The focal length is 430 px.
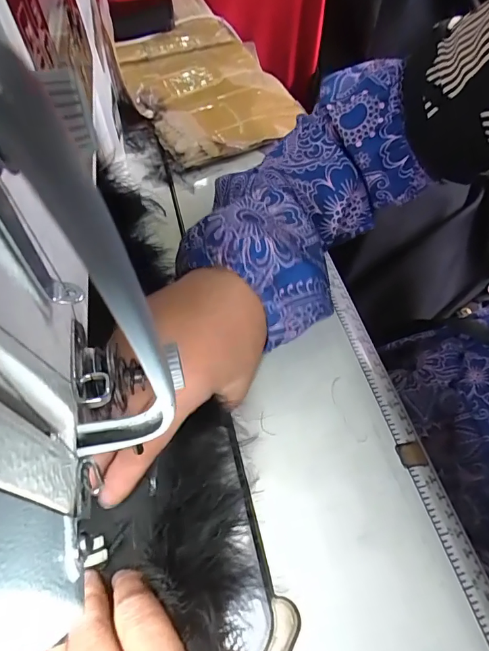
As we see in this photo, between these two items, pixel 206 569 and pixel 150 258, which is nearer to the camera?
pixel 206 569

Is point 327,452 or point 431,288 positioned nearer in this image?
point 327,452

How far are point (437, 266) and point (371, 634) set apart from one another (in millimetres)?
547

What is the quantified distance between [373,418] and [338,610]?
0.103m

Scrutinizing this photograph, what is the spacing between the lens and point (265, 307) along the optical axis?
23.9 cm

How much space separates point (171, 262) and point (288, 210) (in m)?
0.111

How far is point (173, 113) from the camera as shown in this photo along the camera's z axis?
0.421 meters

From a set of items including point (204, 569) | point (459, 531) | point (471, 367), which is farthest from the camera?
point (471, 367)

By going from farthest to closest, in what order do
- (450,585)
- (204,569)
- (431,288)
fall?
1. (431,288)
2. (450,585)
3. (204,569)

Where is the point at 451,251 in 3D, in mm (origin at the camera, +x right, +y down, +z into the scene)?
(319, -115, 657)

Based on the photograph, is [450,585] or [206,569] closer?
[206,569]

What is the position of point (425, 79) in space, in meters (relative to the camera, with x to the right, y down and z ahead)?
(0.115, -0.156, 0.266)

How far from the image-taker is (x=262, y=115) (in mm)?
423

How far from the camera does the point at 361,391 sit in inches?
10.95

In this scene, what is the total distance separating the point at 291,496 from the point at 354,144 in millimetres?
238

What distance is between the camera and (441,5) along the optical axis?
28.43 inches

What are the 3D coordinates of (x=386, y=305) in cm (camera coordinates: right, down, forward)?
(21.2, -3.1, 63.6)

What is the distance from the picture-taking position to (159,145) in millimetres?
403

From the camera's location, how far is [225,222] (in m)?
0.238

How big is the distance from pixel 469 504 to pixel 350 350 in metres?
0.213

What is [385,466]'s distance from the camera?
25.2 centimetres

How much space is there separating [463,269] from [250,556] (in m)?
0.604

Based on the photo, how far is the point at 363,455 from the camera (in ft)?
0.833
